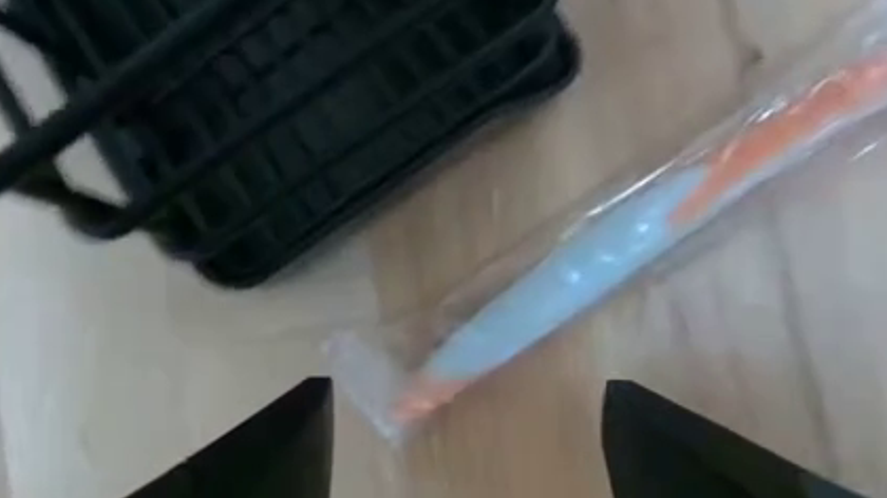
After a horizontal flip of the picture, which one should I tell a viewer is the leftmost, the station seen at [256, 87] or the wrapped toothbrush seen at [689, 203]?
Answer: the wrapped toothbrush
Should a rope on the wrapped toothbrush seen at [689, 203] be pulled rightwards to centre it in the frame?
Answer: no
